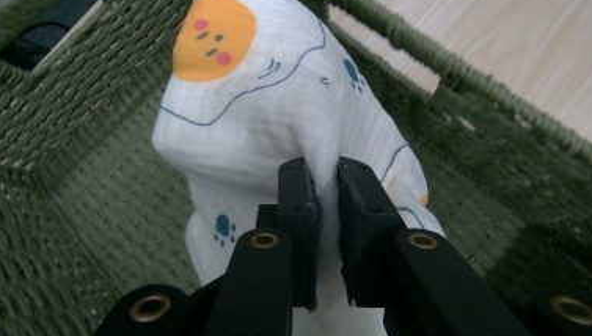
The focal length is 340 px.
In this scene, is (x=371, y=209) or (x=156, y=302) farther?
(x=371, y=209)

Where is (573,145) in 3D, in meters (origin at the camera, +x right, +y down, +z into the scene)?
(0.111, -0.009, 0.137)

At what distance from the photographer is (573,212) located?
18.0 cm

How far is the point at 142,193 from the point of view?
294 mm

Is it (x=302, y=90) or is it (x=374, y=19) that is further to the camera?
(x=374, y=19)

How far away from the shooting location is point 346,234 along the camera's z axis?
3.50 inches

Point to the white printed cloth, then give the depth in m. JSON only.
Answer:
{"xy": [274, 110], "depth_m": 0.102}

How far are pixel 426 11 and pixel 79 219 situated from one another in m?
0.351

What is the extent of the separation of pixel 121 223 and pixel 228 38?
0.239 meters

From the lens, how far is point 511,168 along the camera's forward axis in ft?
0.632

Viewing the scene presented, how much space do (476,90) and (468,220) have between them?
12.4cm

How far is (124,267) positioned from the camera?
281 mm

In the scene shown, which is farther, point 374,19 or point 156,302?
point 374,19

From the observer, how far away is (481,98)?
0.155m

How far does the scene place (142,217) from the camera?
28.9cm

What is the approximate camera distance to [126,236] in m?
0.288

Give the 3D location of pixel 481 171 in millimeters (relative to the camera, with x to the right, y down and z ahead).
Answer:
(124, 3, 229)

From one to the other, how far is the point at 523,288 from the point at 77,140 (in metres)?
0.384
